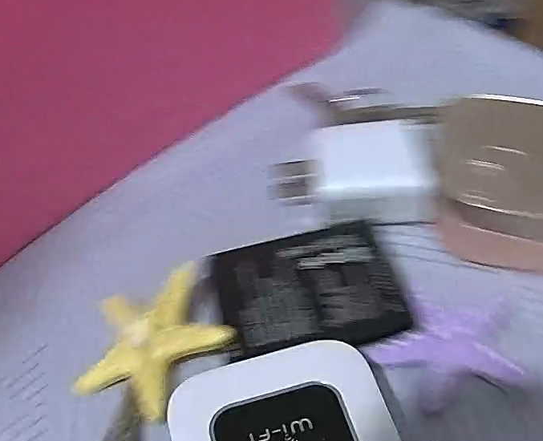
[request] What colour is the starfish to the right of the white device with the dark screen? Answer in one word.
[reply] Purple
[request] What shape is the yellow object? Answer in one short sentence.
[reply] It is shaped like a five-armed star.
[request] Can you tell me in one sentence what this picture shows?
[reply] It is a slightly blurry view of small items on a pale surface, including a yellow starfish, a purple starfish, a black battery-like rectangle, a white plug adapter and a white device with a dark screen.
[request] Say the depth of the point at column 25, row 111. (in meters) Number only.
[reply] 0.217
